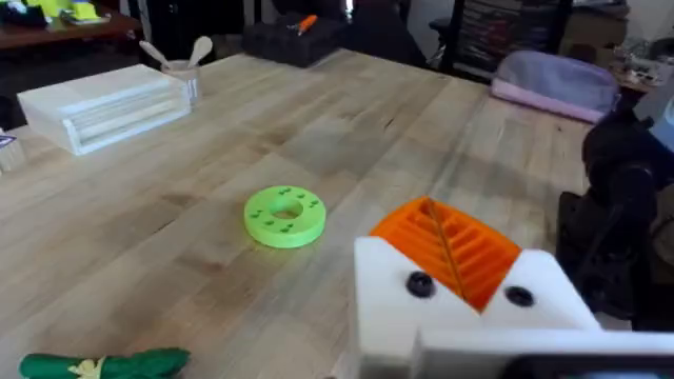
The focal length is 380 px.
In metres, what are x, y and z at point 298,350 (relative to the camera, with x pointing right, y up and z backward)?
(-0.029, -0.127, -0.311)

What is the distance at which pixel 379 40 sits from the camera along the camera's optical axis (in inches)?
76.26

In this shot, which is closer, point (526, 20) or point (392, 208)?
point (392, 208)

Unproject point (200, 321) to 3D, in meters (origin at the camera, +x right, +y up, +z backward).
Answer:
(-0.113, -0.108, -0.324)

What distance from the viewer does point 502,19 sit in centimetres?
168.8

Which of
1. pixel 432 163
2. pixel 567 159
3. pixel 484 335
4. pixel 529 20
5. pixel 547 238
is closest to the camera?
pixel 484 335

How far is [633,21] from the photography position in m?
1.847

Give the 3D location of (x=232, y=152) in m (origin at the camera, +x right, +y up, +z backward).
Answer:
(-0.145, 0.059, -0.547)

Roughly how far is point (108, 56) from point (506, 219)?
2.770m

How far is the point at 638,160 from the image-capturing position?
1.138ft

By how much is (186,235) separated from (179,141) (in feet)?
0.676

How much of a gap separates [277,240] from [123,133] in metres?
0.320

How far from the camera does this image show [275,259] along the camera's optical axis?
0.389 meters

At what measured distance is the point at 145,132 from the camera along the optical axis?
22.47 inches

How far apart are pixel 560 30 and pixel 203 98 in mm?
1613

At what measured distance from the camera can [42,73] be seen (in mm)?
2209

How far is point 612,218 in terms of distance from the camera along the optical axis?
14.02 inches

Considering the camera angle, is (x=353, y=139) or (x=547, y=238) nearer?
(x=547, y=238)

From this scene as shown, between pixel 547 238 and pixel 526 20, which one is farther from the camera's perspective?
pixel 526 20

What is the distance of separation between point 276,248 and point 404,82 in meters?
0.591

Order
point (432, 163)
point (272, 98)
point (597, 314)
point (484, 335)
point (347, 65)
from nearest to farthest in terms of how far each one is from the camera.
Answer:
point (484, 335) → point (597, 314) → point (432, 163) → point (272, 98) → point (347, 65)

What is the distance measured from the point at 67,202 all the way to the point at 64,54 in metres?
2.533

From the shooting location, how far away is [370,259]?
12.4 centimetres
